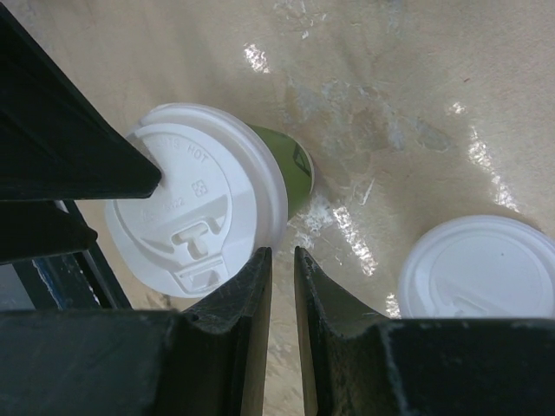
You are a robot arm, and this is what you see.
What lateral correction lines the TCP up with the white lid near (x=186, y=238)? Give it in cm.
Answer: Estimate: 4.3cm left.
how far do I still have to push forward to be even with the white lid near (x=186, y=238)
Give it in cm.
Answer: It's 0.7cm.
